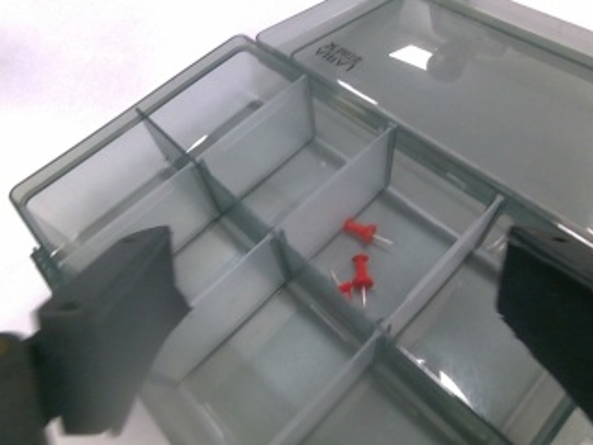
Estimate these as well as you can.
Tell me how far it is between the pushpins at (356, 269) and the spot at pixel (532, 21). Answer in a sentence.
As the crow flies, the pushpins at (356, 269) to the spot at pixel (532, 21) is 18.6 cm.

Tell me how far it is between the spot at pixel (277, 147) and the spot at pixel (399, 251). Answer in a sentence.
As the crow flies, the spot at pixel (277, 147) to the spot at pixel (399, 251) is 7.5 cm.

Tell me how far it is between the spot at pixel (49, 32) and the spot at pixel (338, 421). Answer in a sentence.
As the crow flies, the spot at pixel (49, 32) to the spot at pixel (338, 421) is 32.7 cm.

